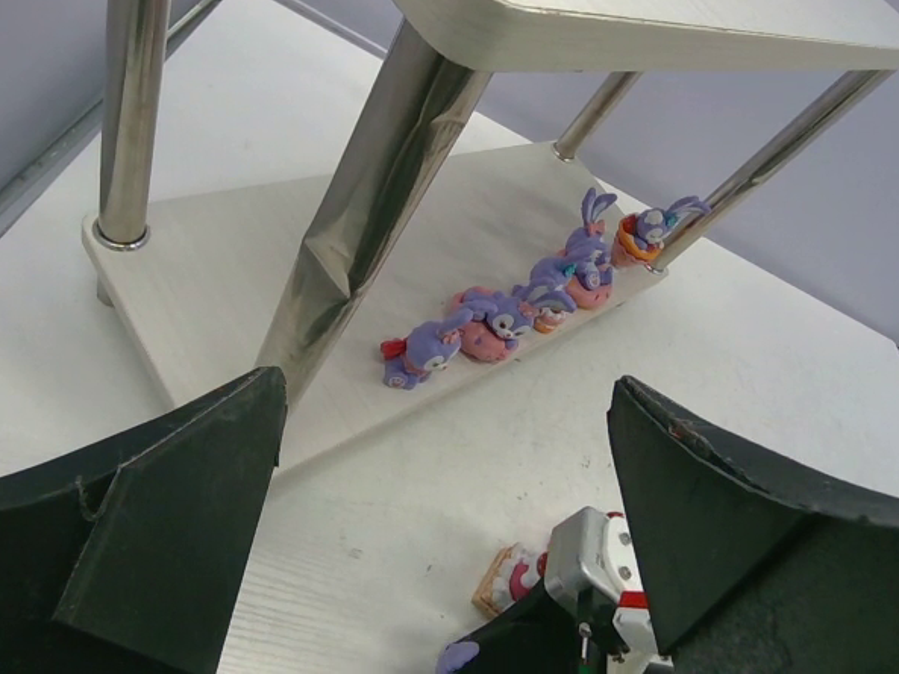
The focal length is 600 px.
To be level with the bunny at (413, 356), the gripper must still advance 132mm.
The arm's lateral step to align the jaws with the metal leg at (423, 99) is 6mm to the left.
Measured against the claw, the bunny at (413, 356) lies left.
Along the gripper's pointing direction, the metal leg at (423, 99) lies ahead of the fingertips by 47mm.
